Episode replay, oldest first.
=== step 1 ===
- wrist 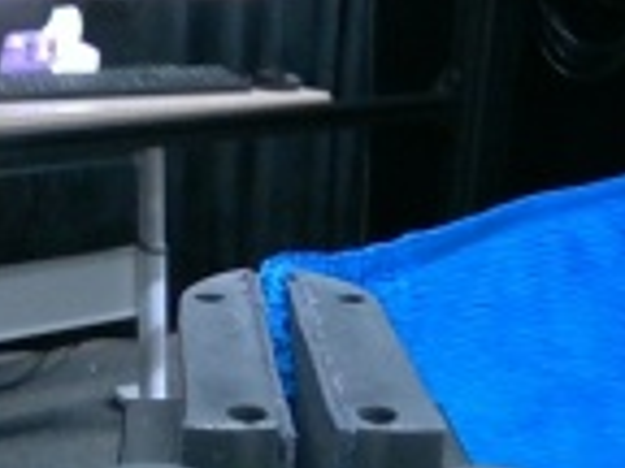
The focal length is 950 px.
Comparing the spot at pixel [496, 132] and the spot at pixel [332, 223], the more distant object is the spot at pixel [332, 223].
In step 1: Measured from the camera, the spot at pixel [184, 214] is 7.7 feet away.
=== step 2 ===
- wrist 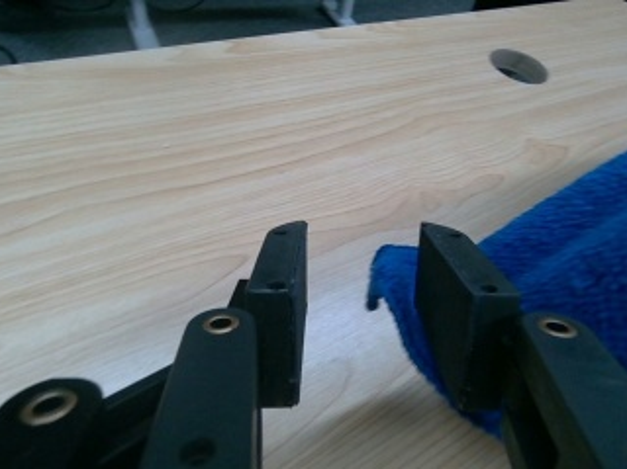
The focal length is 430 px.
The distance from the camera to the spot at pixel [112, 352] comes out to 0.5 feet.
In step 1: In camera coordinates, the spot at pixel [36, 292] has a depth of 5.8 feet.
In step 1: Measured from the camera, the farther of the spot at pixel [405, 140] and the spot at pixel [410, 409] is the spot at pixel [405, 140].
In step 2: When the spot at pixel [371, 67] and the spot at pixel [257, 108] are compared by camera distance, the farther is the spot at pixel [371, 67].
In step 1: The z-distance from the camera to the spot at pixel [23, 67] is 5.0 feet.
